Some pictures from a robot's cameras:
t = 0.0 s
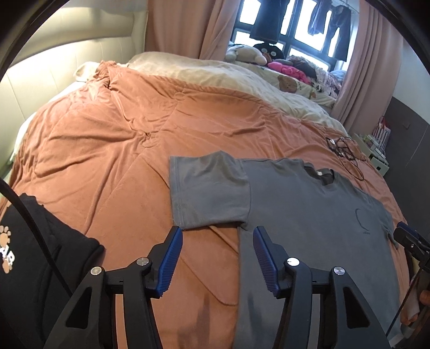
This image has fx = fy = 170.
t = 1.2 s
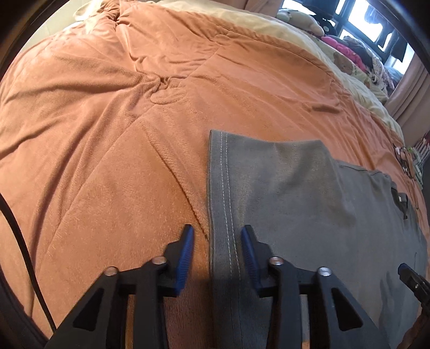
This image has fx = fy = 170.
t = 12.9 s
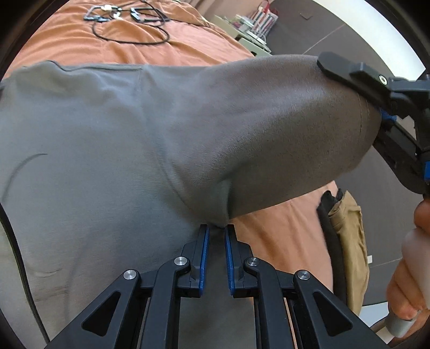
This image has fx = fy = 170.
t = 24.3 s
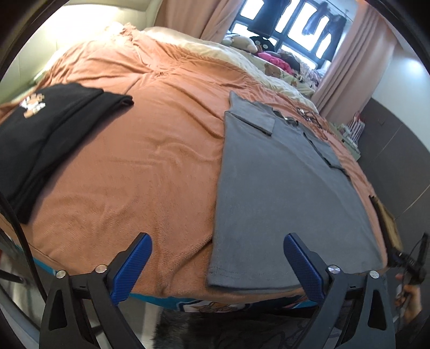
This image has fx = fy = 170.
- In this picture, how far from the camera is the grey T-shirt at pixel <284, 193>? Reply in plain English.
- Looks like 25.5 cm.
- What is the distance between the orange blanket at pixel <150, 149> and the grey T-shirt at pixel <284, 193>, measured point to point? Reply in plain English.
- Estimated: 21.7 cm.
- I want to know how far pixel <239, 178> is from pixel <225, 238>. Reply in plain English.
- Looks like 9.8 cm.
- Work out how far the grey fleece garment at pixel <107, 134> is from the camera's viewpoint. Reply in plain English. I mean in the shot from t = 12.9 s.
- The grey fleece garment at pixel <107, 134> sits about 10.3 cm away.
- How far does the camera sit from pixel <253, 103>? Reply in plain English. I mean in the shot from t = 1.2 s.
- Pixel <253, 103> sits about 21.3 cm away.
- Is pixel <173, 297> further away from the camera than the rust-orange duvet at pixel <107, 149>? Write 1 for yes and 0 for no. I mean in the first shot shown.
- 0
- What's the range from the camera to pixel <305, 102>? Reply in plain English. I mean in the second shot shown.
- It's roughly 26.1 cm from the lens.
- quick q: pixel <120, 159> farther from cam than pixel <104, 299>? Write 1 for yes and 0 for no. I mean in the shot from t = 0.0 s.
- 1
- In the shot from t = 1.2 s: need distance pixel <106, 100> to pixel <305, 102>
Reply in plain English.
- Approximately 34.0 cm.
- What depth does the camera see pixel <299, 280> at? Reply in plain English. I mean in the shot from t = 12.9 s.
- Its depth is about 5.7 cm.
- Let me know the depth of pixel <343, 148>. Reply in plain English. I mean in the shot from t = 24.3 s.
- It's about 85.2 cm away.
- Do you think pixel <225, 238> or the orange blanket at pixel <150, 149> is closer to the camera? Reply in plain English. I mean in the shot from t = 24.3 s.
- Pixel <225, 238>, I think.
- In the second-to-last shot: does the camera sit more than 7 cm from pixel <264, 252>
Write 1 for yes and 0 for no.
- 1
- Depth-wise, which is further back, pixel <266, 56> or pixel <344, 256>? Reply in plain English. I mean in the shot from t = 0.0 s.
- That would be pixel <266, 56>.
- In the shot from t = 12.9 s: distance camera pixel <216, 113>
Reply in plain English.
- Pixel <216, 113> sits about 10.0 cm away.
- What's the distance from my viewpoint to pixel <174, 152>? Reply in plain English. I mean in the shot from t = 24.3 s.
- Its depth is about 22.6 cm.
